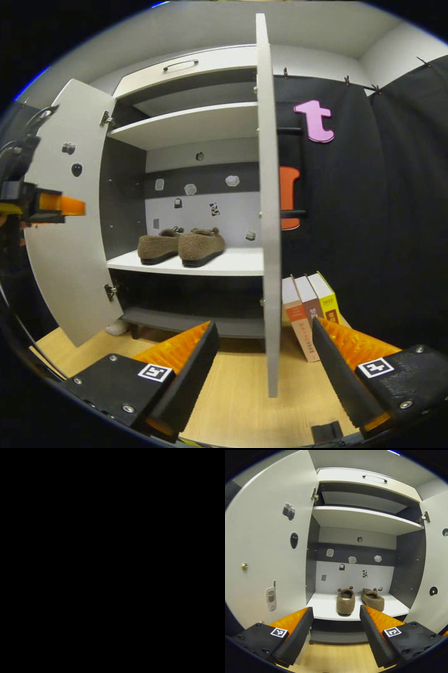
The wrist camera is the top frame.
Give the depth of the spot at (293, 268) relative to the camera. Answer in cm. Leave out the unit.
86.6

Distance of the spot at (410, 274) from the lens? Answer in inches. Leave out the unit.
23.9

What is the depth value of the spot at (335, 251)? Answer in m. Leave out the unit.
0.817

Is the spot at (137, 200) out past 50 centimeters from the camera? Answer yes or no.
yes

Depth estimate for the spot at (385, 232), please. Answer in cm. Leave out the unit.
76.0

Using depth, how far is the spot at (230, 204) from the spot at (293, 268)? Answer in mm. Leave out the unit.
449

